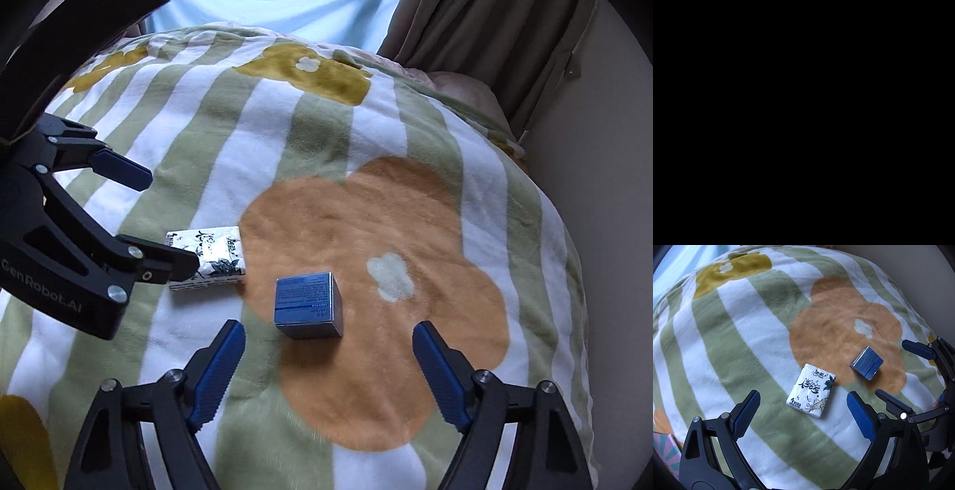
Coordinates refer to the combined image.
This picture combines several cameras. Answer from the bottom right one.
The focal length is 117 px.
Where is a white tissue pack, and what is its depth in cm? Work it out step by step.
Position in the image: (811, 391)
Endpoints: (795, 383), (828, 397)
Size in the image = √((828 − 795)² + (397 − 383)²) = 36 px
True size ≈ 4.5 cm
Depth = focal length × true size / size in the image = 117 × 4.5 / 36 = 14.6 cm
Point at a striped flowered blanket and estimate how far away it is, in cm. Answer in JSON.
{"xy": [747, 343], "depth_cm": 16.5}
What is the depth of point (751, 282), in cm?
17.3
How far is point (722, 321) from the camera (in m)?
0.162
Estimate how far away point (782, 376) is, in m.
0.163
